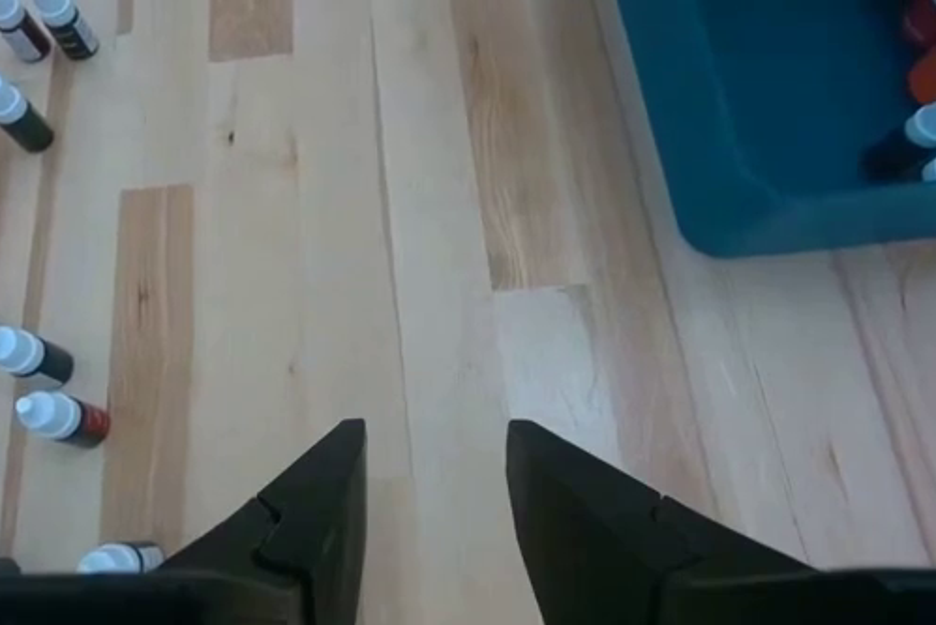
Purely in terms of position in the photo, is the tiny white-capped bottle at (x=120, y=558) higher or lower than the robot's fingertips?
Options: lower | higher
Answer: lower
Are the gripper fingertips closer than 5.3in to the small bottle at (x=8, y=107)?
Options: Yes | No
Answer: No
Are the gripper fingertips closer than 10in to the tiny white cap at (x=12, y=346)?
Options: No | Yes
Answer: Yes
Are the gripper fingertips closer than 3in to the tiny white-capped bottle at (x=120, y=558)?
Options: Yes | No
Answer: No
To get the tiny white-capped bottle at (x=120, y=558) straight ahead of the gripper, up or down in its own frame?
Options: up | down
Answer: down
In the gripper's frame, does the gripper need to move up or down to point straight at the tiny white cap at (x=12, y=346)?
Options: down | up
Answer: down
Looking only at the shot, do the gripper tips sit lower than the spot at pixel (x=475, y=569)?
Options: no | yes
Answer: no
